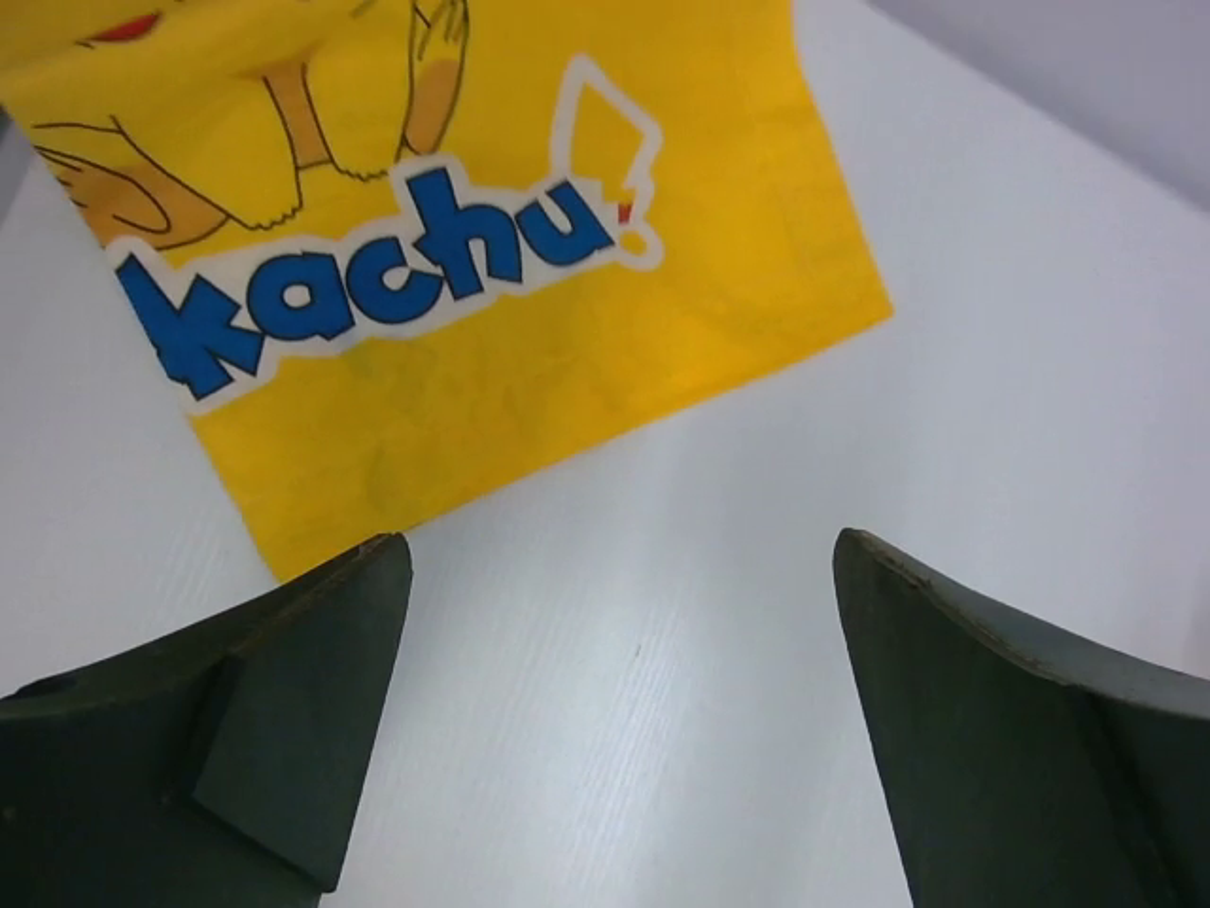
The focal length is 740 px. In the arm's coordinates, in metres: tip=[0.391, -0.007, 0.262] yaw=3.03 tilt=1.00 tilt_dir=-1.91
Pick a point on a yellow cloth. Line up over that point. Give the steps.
Yellow cloth: pixel (288, 171)
Going straight down, the gripper lands at: (468, 532)
Gap right in the picture ≈ -0.091 m
Gap up in the picture ≈ 0.175 m
Picture right, in the arm's axes = (cos(yaw), sin(yaw)) = (cos(3.03), sin(3.03)) = (-0.994, 0.111)
Picture up, in the arm's axes = (-sin(yaw), cos(yaw)) = (-0.111, -0.994)
Move = gap right × picture right + gap up × picture up = -0.091 × (-0.994, 0.111) + 0.175 × (-0.111, -0.994) = (0.071, -0.184) m
Goal = tip + move = (0.391, -0.007) + (0.071, -0.184) = (0.462, -0.191) m
Length of the move = √(0.071² + (-0.184)²) = 0.197 m
Lined up before moving (within 0.02 m)? 0.197 ≥ 0.02, so no
